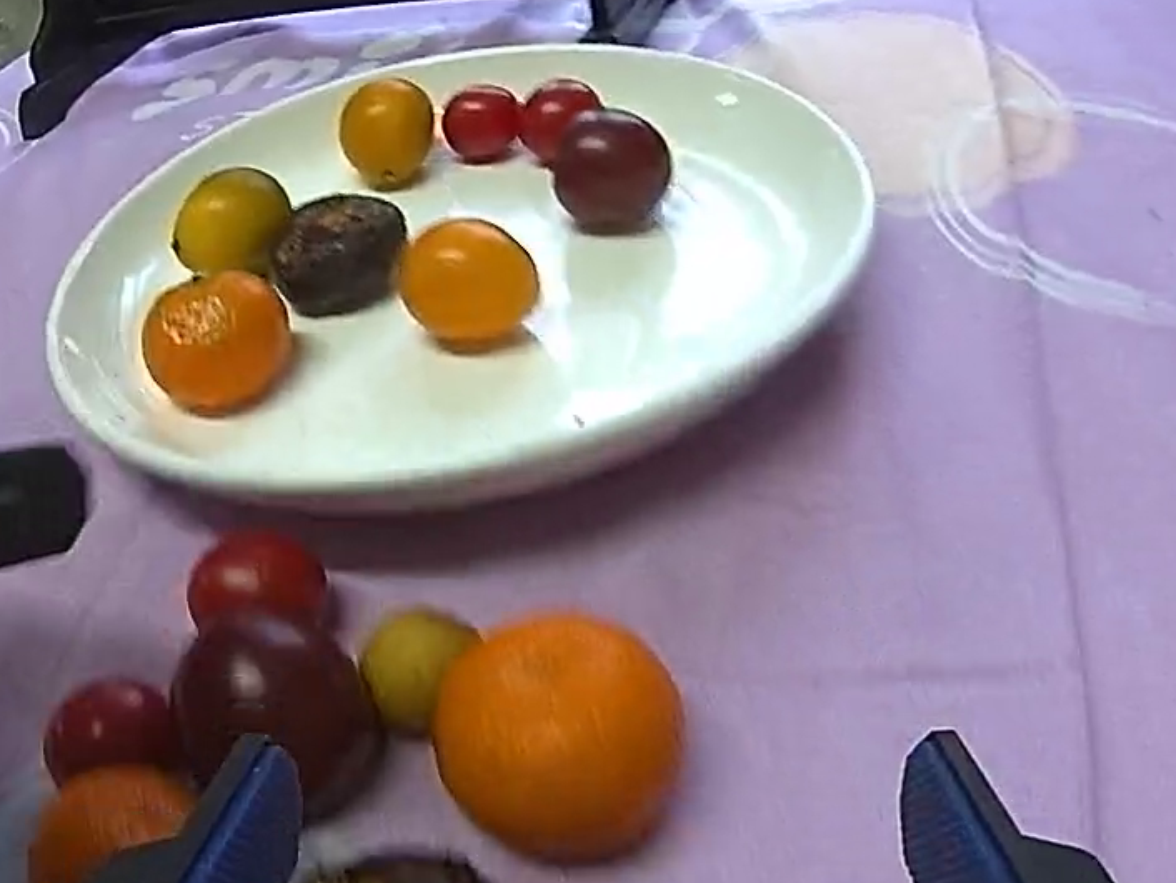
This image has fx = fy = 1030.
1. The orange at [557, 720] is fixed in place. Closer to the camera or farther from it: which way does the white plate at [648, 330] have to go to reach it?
Closer.
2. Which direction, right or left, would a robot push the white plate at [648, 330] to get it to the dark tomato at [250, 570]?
Left.
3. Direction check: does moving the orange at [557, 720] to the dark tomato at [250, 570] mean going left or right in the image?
Left.
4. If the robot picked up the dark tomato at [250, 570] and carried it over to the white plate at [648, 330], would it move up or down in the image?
Up.
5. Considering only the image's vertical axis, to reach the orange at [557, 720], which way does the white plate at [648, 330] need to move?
Down.
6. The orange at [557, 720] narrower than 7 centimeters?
Yep.
